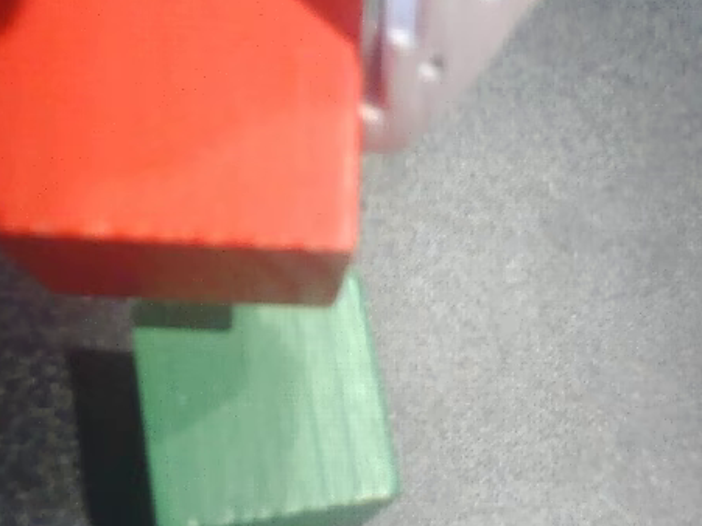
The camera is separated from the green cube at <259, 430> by eight centimetres.
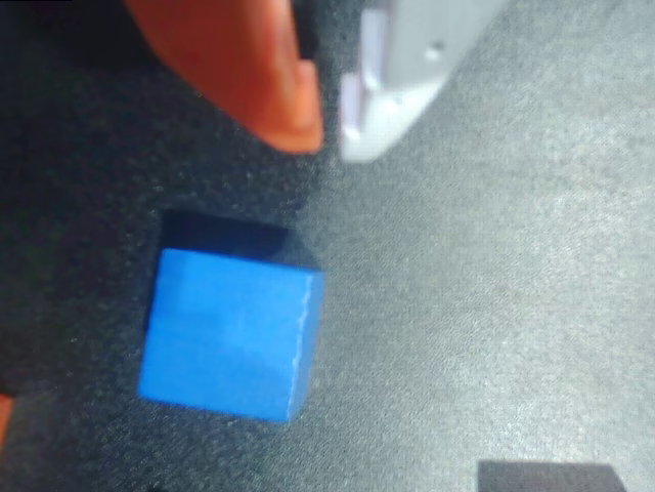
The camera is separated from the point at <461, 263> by eleven centimetres.
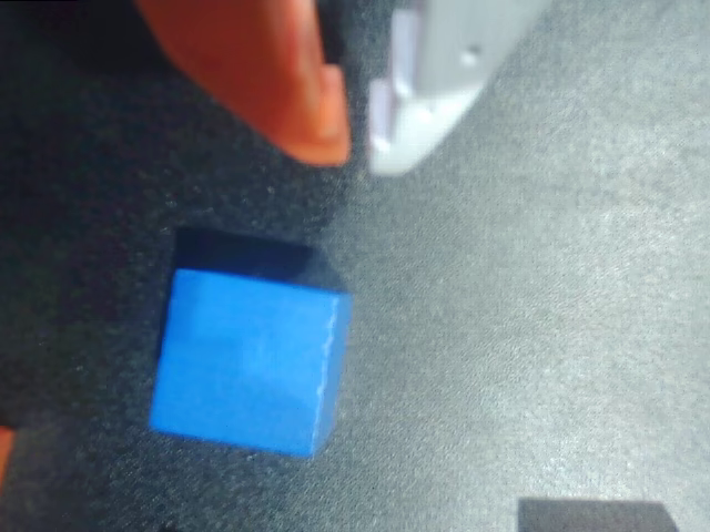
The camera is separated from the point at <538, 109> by eleven centimetres.
